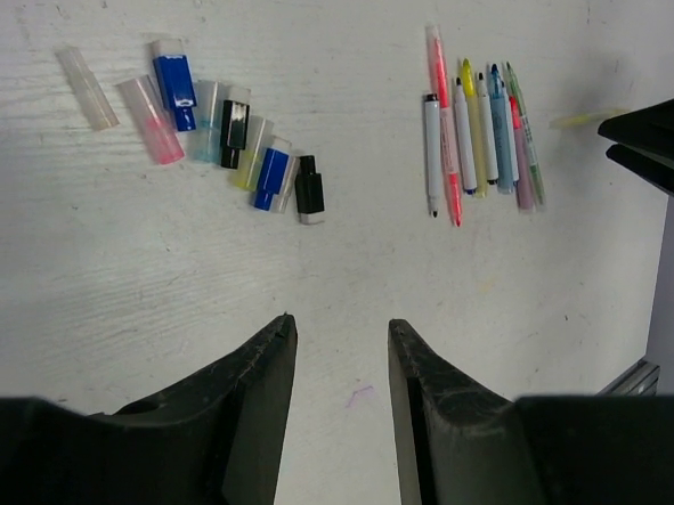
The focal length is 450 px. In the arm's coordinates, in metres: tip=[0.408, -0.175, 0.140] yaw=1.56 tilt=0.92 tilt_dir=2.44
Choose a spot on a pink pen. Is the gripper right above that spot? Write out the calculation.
Pink pen: pixel (439, 82)
Spot straight below the gripper: (201, 269)
Gap right in the image: about 0.174 m
Gap up in the image: about 0.114 m
Image right, in the arm's axes = (cos(yaw), sin(yaw)) = (cos(1.56), sin(1.56)) = (0.011, 1.000)
Image up, in the arm's axes = (-sin(yaw), cos(yaw)) = (-1.000, 0.011)
Move = gap right * image right + gap up * image up = 0.174 * (0.011, 1.000) + 0.114 * (-1.000, 0.011) = (-0.112, 0.175) m
New position = tip + move = (0.408, -0.175) + (-0.112, 0.175) = (0.296, 0.000) m
Length of the move = sqrt((-0.112)^2 + 0.175^2) = 0.208 m
Lined up (within 0.02 m)? 0.208 >= 0.02, so no
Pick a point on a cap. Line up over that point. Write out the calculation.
Cap: pixel (97, 111)
Spot straight below the gripper: (201, 269)
Gap right in the image: about -0.042 m
Gap up in the image: about 0.079 m
Image right, in the arm's axes = (cos(yaw), sin(yaw)) = (cos(1.56), sin(1.56)) = (0.011, 1.000)
Image up, in the arm's axes = (-sin(yaw), cos(yaw)) = (-1.000, 0.011)
Move = gap right * image right + gap up * image up = -0.042 * (0.011, 1.000) + 0.079 * (-1.000, 0.011) = (-0.079, -0.041) m
New position = tip + move = (0.408, -0.175) + (-0.079, -0.041) = (0.329, -0.216) m
Length of the move = sqrt((-0.079)^2 + (-0.041)^2) = 0.089 m
Lined up before the move (within 0.02 m)? 0.089 >= 0.02, so no
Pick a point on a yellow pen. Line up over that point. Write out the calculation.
Yellow pen: pixel (468, 76)
Spot straight below the gripper: (201, 269)
Gap right in the image: about 0.203 m
Gap up in the image: about 0.121 m
Image right, in the arm's axes = (cos(yaw), sin(yaw)) = (cos(1.56), sin(1.56)) = (0.011, 1.000)
Image up, in the arm's axes = (-sin(yaw), cos(yaw)) = (-1.000, 0.011)
Move = gap right * image right + gap up * image up = 0.203 * (0.011, 1.000) + 0.121 * (-1.000, 0.011) = (-0.119, 0.204) m
New position = tip + move = (0.408, -0.175) + (-0.119, 0.204) = (0.289, 0.029) m
Length of the move = sqrt((-0.119)^2 + 0.204^2) = 0.236 m
Lined up before the move (within 0.02 m)? 0.236 >= 0.02, so no
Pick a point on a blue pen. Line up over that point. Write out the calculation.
Blue pen: pixel (505, 182)
Spot straight below the gripper: (201, 269)
Gap right in the image: about 0.263 m
Gap up in the image: about 0.043 m
Image right, in the arm's axes = (cos(yaw), sin(yaw)) = (cos(1.56), sin(1.56)) = (0.011, 1.000)
Image up, in the arm's axes = (-sin(yaw), cos(yaw)) = (-1.000, 0.011)
Move = gap right * image right + gap up * image up = 0.263 * (0.011, 1.000) + 0.043 * (-1.000, 0.011) = (-0.040, 0.263) m
New position = tip + move = (0.408, -0.175) + (-0.040, 0.263) = (0.368, 0.088) m
Length of the move = sqrt((-0.040)^2 + 0.263^2) = 0.266 m
Lined up before the move (within 0.02 m)? 0.266 >= 0.02, so no
